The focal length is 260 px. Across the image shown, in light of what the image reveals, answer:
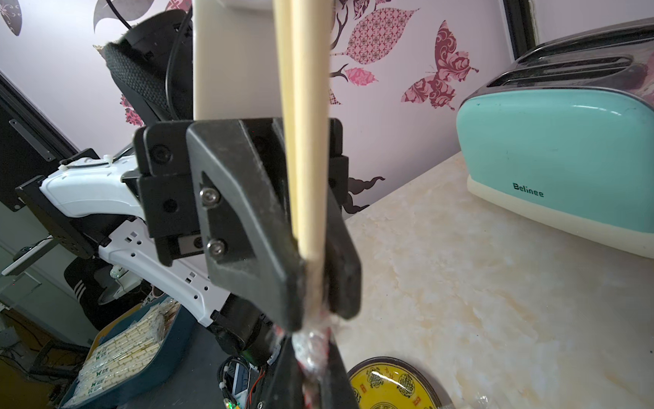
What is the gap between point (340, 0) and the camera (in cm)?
53.6

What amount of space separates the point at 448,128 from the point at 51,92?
0.936m

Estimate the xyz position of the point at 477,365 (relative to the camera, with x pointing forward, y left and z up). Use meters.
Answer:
(0.326, -0.180, -0.181)

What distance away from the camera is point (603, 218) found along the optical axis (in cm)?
32.4

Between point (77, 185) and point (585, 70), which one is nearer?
point (77, 185)

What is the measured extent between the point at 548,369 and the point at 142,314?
926mm

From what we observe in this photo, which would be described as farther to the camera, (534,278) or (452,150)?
(452,150)

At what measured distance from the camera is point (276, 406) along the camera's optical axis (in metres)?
0.062

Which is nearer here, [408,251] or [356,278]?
[356,278]

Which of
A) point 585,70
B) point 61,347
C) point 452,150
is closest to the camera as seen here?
point 585,70

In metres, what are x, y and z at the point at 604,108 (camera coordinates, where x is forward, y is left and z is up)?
(0.265, -0.269, 0.087)

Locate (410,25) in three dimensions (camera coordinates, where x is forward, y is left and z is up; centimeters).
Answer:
(57.6, -18.5, 37.1)

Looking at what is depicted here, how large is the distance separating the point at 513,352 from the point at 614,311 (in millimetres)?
109

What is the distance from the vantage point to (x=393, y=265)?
504 mm

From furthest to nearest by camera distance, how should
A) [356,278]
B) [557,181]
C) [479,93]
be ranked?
[479,93], [557,181], [356,278]

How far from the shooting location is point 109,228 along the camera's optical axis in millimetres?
339

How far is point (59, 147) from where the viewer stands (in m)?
0.540

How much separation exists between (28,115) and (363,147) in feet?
2.487

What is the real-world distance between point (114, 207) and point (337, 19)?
53.5 centimetres

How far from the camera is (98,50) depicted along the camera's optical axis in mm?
501

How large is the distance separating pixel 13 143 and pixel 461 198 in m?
0.984

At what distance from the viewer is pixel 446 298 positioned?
405 mm

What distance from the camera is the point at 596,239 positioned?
34.2 cm
